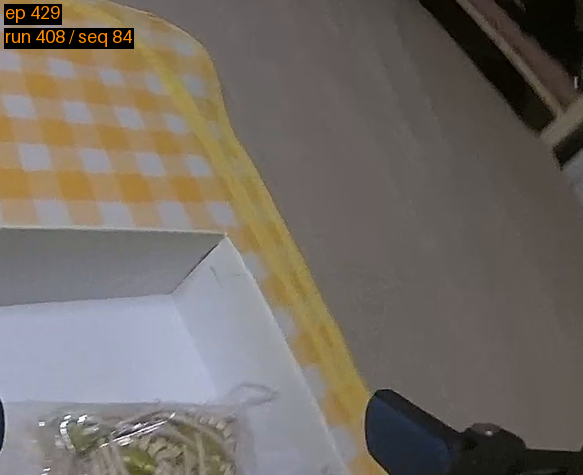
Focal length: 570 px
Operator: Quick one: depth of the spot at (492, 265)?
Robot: ~603mm
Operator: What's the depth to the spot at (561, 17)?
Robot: ~1268mm
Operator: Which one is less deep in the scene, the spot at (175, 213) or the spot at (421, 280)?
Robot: the spot at (175, 213)
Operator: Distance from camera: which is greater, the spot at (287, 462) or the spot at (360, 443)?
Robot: the spot at (360, 443)
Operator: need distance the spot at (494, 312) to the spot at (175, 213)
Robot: ~353mm
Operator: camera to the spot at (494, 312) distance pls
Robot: ~541mm
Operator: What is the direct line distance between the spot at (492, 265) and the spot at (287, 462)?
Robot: ~431mm
